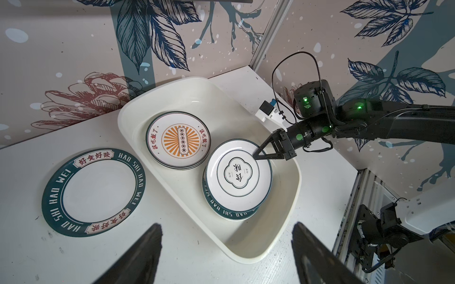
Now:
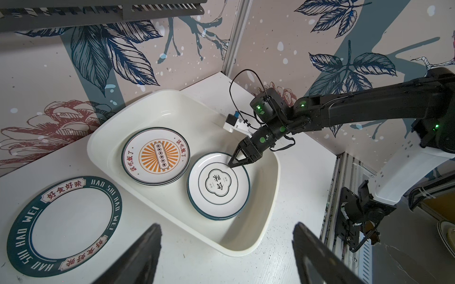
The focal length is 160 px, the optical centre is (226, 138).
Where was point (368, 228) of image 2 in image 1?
[382, 250]
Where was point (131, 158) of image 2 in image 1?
[154, 136]
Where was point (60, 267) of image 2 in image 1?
[86, 230]
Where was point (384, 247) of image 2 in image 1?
[398, 273]
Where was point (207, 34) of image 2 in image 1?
[244, 25]
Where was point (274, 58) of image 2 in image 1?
[308, 59]
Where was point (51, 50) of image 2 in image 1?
[99, 21]
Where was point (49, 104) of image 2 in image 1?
[89, 73]
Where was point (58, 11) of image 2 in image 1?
out of view
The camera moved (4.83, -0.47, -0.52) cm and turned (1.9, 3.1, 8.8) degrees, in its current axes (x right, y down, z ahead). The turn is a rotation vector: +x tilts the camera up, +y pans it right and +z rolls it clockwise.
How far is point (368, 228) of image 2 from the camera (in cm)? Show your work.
Match in image 1: (382, 250)
Lens distortion: small, but non-square pixels can throw off triangulation
Estimated depth ~ 53.0 cm
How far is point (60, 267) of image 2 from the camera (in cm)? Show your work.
Match in image 1: (86, 230)
Lens distortion: small, but non-square pixels can throw off triangulation
Estimated depth ~ 29.6 cm
